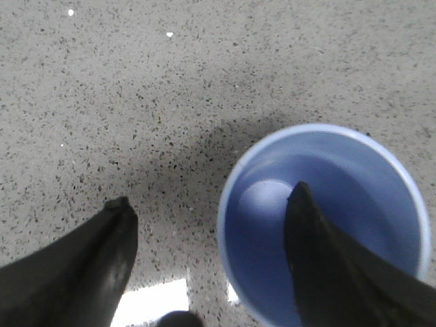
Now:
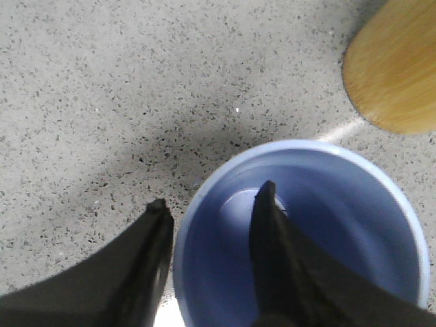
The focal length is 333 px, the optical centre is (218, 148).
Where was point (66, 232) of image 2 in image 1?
[402, 140]
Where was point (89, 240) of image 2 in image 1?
[419, 154]
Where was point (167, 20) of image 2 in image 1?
out of view
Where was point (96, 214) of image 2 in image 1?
[430, 136]
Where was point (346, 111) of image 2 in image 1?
out of view
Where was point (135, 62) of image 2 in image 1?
out of view
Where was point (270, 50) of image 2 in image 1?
out of view
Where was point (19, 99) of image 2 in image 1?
[395, 24]
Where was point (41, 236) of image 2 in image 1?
[381, 134]
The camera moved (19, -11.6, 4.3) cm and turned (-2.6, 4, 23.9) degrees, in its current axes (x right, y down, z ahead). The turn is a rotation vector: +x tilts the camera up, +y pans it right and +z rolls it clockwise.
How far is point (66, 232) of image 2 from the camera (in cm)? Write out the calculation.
Same point in image 1: (402, 140)
Lens distortion: small
With the camera's turn undone = (402, 140) rotated by (2.6, -4, -23.9) degrees = (353, 59)
Parallax in x = 353 − 66 = 287 px
Pixels from centre = 353 − 218 = 135 px
Depth = (focal length × move right − pixels from centre × move ahead) ÷ parallax = (333 × 19 − 135 × 4.3) ÷ 287 = (6327 − 580.5) ÷ 287 = 5746.5 ÷ 287 = 20.0 cm
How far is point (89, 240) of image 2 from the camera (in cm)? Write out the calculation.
Same point in image 1: (419, 154)
Lens distortion: small
With the camera's turn undone = (419, 154) rotated by (2.6, -4, -23.9) degrees = (373, 65)
Parallax in x = 373 − 89 = 284 px
Pixels from centre = 373 − 218 = 155 px
Depth = (focal length × move right − pixels from centre × move ahead) ÷ parallax = (333 × 19 − 155 × 4.3) ÷ 284 = (6327 − 666.5) ÷ 284 = 5660.5 ÷ 284 = 19.9 cm
